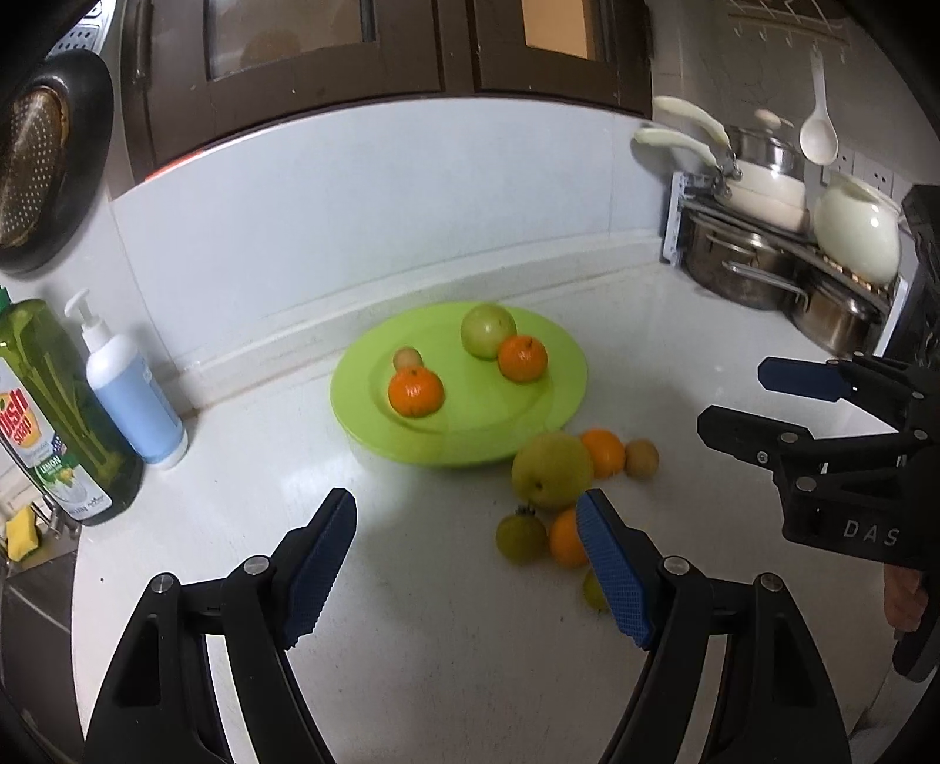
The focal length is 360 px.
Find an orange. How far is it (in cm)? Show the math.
Position in the image: (523, 357)
Opposite edges: (497, 359), (547, 359)
Apparent size = 547 − 497 = 50 px
Actual size ≈ 4.1 cm
Depth = focal length × actual size ÷ apparent size = 360 × 4.1 ÷ 50 = 29.5 cm
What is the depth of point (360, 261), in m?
0.336
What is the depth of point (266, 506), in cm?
22.8
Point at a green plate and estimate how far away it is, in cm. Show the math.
Position in the image: (487, 417)
Opposite edges: (331, 384), (586, 384)
Apparent size = 586 − 331 = 255 px
Actual size ≈ 21.1 cm
Depth = focal length × actual size ÷ apparent size = 360 × 21.1 ÷ 255 = 29.8 cm
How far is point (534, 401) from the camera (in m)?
0.277
